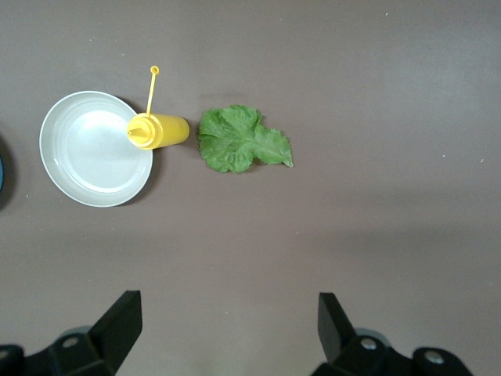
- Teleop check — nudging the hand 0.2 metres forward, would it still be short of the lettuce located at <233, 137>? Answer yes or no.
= Yes
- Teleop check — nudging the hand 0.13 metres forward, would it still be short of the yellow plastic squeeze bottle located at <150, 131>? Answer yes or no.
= Yes
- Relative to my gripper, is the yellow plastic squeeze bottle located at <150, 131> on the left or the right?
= left
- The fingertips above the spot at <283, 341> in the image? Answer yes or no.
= Yes
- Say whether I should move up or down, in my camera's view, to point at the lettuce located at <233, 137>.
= up
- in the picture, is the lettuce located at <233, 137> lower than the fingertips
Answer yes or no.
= No
